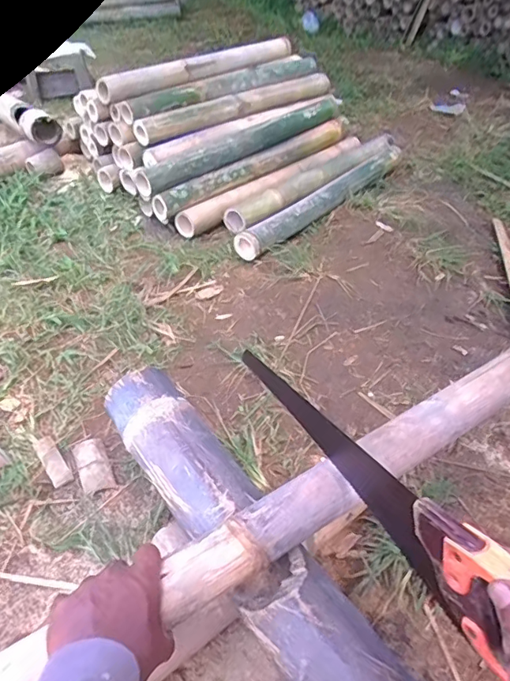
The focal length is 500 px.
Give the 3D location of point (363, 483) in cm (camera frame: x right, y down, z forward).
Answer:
(11.1, 14.7, 50.8)

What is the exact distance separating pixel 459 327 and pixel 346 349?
24.0cm

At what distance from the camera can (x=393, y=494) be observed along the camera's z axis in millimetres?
477

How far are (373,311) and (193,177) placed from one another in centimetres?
58.0

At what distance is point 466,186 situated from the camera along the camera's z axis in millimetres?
1562

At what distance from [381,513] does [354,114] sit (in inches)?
75.64

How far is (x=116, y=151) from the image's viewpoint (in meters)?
1.365

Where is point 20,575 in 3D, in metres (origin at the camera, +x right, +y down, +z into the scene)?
(-0.316, 0.318, 0.671)

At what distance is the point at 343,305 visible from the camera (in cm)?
105.9

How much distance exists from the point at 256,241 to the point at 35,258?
547 mm

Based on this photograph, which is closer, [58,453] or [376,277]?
[58,453]

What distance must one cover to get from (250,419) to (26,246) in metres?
0.774

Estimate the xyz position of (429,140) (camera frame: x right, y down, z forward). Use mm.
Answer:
(645, -741, 1839)

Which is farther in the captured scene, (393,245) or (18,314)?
(393,245)

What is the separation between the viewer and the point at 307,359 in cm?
97.4

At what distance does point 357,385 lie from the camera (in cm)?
93.2

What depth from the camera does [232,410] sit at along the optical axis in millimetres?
899

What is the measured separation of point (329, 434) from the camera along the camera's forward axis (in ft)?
1.762

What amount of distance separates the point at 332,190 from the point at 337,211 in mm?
58

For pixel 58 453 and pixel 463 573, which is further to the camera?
pixel 58 453

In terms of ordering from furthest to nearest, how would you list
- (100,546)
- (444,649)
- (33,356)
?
1. (33,356)
2. (100,546)
3. (444,649)

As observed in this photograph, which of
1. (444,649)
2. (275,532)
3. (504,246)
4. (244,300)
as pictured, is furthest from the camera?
(504,246)

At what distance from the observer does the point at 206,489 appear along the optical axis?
0.565 meters
